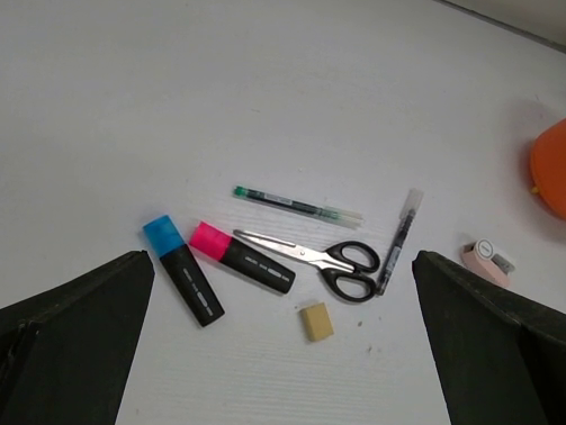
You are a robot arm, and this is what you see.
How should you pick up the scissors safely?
Grip them by the handles with the blades kept closed and pointed away from people.
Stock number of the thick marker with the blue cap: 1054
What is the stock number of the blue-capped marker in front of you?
1054
is the beige eraser at (316, 320) more distant from the lens than the surface at (431, 236)
Write 1 for yes and 0 for no.
0
Please give distance of the surface at (106, 124) from the beige eraser at (316, 320).
10.8 inches
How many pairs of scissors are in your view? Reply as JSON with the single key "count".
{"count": 1}
Need depth of the surface at (124, 227) from the camera.
15.7 inches
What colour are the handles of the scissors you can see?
Black
